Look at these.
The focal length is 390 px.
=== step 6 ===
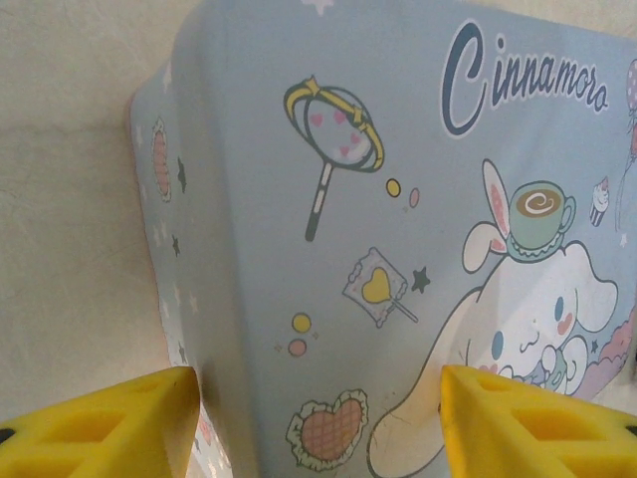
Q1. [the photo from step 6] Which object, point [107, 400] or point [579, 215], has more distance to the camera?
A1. point [579, 215]

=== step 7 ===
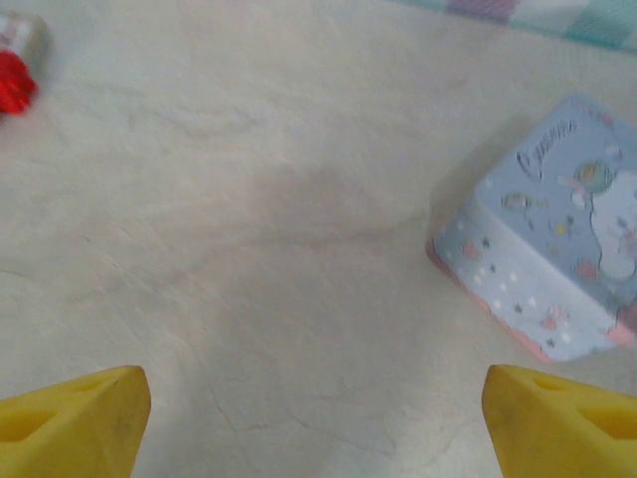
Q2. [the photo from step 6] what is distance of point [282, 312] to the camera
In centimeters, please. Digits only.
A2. 6.6

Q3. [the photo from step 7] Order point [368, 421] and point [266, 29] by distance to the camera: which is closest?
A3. point [368, 421]

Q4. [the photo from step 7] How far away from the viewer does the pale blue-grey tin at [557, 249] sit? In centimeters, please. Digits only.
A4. 23.0

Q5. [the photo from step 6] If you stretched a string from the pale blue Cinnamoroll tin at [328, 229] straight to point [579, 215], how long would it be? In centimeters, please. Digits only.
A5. 9.1

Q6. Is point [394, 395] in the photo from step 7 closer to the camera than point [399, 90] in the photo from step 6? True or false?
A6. False.

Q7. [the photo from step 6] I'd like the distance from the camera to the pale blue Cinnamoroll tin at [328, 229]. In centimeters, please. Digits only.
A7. 6.7

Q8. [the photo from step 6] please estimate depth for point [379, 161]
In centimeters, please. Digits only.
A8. 7.2

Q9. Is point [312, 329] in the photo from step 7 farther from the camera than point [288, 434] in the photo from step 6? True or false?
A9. True.

